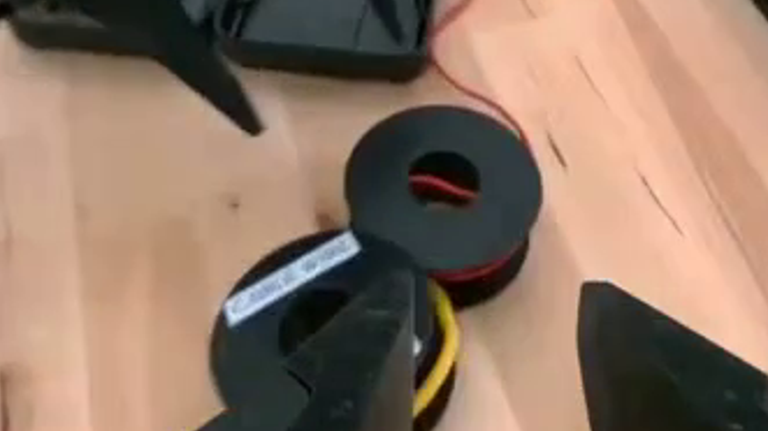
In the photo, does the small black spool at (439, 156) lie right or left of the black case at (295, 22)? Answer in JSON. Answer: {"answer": "right"}
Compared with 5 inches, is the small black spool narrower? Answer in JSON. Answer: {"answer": true}
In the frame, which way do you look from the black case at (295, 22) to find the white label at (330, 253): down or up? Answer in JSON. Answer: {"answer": "down"}
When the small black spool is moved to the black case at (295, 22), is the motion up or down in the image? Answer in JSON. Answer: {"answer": "up"}
